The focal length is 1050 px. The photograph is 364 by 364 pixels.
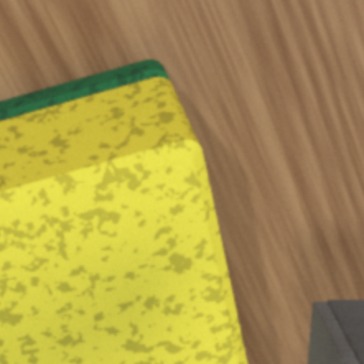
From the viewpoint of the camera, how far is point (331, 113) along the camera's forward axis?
20.7cm

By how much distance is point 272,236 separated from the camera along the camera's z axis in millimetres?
221

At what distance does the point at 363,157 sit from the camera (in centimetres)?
21.5

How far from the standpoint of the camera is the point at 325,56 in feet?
0.66

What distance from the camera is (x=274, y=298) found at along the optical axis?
0.758 feet
